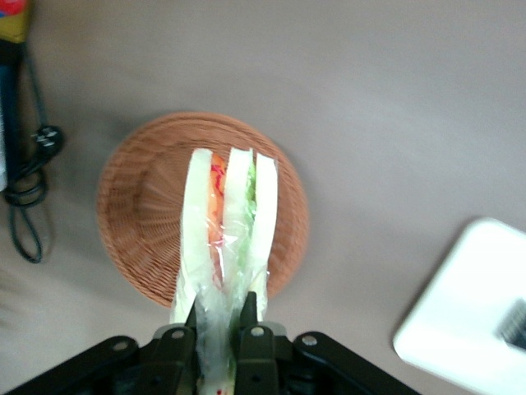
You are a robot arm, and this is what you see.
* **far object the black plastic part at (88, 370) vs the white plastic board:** The white plastic board.
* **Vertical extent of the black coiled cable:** 0.026 m.
